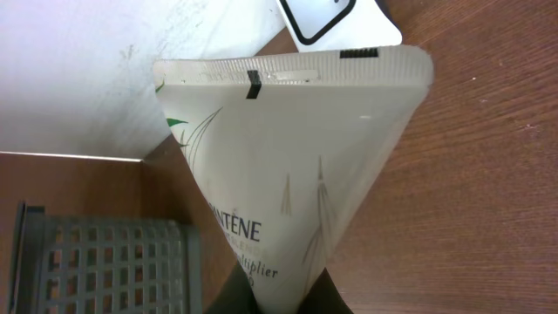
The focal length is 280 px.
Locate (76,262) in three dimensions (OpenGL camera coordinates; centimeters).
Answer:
(-29.2, -15.5, -40.9)

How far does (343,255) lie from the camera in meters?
0.314

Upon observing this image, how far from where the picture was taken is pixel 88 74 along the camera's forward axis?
47.6 centimetres

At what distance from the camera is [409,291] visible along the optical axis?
0.257m

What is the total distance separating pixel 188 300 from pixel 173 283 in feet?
0.152

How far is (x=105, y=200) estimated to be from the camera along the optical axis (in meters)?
0.831

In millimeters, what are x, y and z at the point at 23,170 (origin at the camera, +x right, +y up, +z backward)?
(-659, -37, -729)

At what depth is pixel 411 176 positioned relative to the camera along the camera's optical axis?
0.870 ft

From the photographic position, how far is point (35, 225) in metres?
0.390

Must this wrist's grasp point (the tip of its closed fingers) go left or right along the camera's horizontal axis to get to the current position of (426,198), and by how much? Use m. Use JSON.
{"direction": "right", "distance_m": 0.135}

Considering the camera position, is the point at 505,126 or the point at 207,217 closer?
the point at 505,126

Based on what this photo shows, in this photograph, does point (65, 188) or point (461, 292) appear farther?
point (65, 188)

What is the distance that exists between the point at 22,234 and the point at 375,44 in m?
0.494

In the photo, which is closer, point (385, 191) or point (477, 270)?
point (477, 270)

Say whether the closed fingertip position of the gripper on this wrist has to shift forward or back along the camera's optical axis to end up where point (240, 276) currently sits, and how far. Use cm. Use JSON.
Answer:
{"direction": "back", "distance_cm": 2.4}

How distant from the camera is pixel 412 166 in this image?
26.5 centimetres

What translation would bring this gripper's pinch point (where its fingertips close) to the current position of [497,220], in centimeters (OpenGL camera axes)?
(16.9, -1.4, -11.9)

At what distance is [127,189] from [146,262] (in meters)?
0.472

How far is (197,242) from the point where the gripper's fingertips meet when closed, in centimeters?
51.3

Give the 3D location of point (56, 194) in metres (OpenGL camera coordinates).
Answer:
(-0.598, -0.105, -0.761)

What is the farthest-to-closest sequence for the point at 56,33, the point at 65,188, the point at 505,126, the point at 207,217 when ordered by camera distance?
the point at 65,188 > the point at 207,217 > the point at 56,33 > the point at 505,126

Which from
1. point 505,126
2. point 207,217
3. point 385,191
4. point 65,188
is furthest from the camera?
point 65,188

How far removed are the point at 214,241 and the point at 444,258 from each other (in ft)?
1.278

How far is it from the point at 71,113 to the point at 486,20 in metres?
0.699

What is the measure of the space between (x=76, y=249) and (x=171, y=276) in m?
0.160

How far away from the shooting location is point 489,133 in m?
0.222

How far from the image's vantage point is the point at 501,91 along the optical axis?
0.717 ft
